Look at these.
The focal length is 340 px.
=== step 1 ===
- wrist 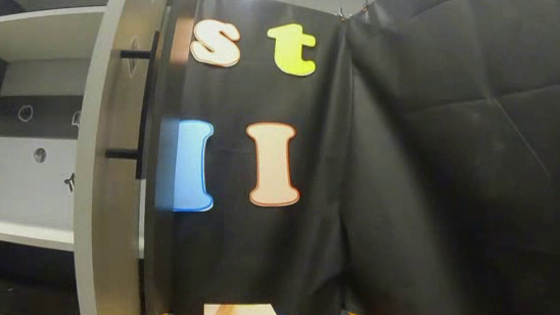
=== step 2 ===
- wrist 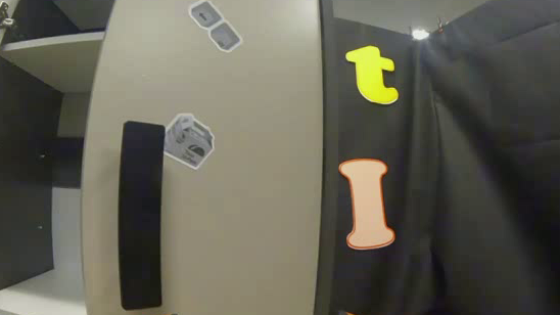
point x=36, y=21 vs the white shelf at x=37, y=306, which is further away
Point x=36, y=21
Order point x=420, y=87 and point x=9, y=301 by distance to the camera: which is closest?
Point x=9, y=301
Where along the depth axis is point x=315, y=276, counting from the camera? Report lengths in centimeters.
35.8 centimetres
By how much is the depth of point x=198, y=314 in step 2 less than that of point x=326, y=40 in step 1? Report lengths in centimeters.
100.6 centimetres
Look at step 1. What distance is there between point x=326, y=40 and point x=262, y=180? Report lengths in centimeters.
75.6 centimetres
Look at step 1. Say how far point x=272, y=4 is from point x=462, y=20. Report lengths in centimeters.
81.6 centimetres
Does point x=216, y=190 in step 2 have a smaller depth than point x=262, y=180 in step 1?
Yes
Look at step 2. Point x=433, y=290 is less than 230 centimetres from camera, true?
Yes
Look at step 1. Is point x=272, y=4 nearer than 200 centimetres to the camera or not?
Yes
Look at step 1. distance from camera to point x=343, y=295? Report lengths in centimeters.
104.4 centimetres
